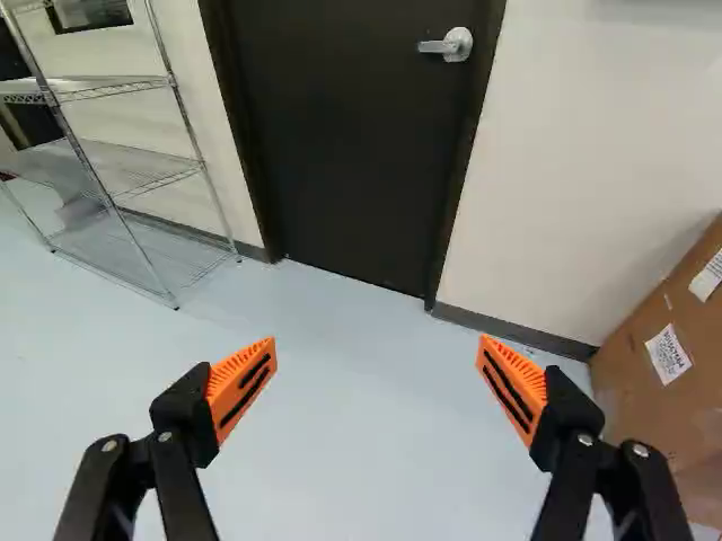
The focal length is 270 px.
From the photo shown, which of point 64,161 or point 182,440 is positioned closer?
point 182,440

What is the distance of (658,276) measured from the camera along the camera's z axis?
81.3 centimetres

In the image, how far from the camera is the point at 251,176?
1.24 meters

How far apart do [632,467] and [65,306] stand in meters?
2.02

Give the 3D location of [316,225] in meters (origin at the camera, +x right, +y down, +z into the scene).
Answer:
(-0.281, -0.297, 1.392)

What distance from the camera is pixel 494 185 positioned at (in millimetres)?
873

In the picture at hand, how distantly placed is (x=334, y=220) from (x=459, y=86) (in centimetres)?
74.1

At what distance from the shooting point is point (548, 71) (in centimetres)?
66.0

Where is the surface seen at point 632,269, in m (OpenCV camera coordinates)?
(0.832, -0.043, 0.840)

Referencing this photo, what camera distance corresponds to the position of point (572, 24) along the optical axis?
1.952 ft

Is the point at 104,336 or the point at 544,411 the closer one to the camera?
the point at 544,411

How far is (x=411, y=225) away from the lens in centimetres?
116.4

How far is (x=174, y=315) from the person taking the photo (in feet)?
4.22

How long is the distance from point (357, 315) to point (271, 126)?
0.92 meters

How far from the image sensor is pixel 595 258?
869 mm

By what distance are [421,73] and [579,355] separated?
1.21 metres

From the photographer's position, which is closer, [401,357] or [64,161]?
[401,357]

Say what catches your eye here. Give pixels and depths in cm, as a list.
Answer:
- door [339,147]: 106.7 cm
- floor [373,452]: 87.5 cm
- cardboard box [666,372]: 67.9 cm
